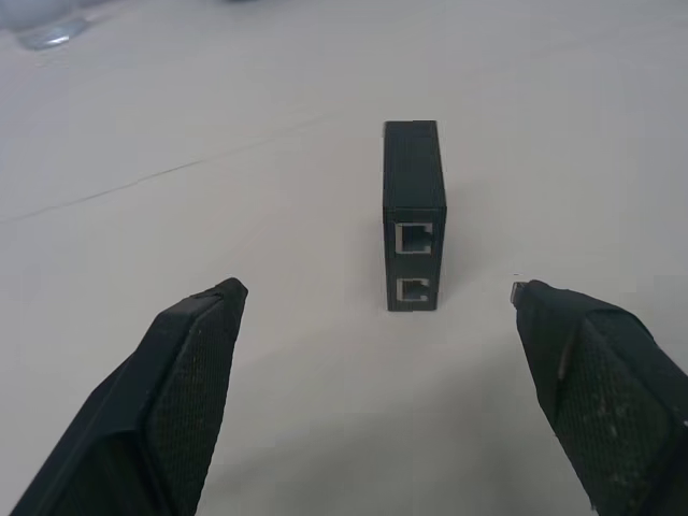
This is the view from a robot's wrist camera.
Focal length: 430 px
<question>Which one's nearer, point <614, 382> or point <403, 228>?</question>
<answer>point <614, 382></answer>
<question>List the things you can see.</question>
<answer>Dark box with ports, two gripper fingers, white surface, part of a clear object</answer>
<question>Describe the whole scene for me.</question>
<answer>A small dark box with two square port-like openings on its front stands upright on a white surface. Two dark gripper fingers with textured pads reach in from the lower left and lower right. Part of a clear object is visible in the top left corner, and a thin line runs across the surface on the left.</answer>
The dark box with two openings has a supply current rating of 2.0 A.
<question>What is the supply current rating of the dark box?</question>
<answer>The dark box has a supply current rating of 2.0 A.</answer>
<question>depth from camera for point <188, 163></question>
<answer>about 9.9 inches</answer>
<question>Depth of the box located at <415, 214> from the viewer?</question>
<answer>about 4.9 inches</answer>
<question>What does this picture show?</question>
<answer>It shows a robot gripper's two dark fingers open in front of a small dark box with two ports on a white surface.</answer>
